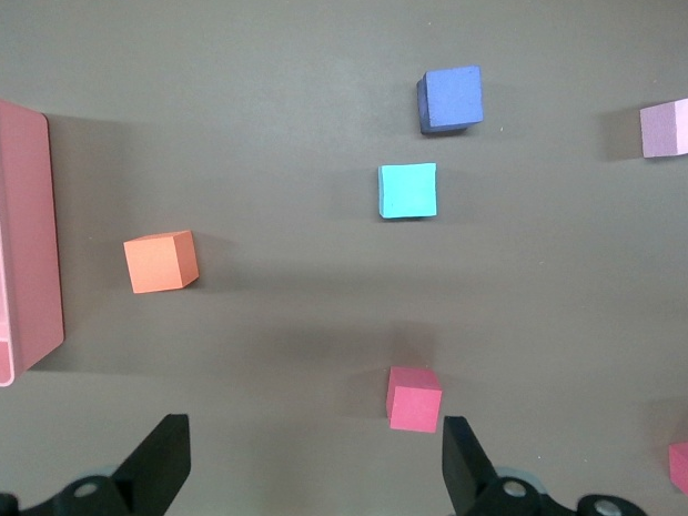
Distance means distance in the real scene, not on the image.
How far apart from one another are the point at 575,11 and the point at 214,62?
435 millimetres

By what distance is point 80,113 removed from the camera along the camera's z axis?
0.533m

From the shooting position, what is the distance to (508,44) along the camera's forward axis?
0.516 metres

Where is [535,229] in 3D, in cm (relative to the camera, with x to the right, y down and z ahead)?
(24.7, -3.7, 55.4)

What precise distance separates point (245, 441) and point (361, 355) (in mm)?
209

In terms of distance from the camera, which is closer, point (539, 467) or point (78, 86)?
point (78, 86)

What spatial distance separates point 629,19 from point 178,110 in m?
0.555

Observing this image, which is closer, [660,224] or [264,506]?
[660,224]

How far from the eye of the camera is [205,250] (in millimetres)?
561

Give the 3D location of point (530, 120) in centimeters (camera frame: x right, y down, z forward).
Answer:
(23.1, -17.0, 53.1)

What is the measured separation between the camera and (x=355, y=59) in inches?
20.49

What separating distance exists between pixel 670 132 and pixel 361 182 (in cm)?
36.0

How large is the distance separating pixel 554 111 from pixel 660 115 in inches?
4.55

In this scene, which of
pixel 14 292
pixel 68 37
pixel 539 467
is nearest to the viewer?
pixel 14 292

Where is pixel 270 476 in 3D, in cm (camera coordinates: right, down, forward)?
(-10.7, 31.7, 61.7)

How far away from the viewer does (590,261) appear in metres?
0.560

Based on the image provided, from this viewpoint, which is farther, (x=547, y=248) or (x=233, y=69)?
(x=547, y=248)

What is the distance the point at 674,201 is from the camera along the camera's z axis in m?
0.546

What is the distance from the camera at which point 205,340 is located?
582mm

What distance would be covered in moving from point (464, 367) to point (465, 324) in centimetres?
6.2

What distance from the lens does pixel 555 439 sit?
0.604 metres

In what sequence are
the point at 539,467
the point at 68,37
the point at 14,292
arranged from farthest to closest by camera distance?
the point at 539,467 → the point at 68,37 → the point at 14,292

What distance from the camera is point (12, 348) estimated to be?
1.568 feet
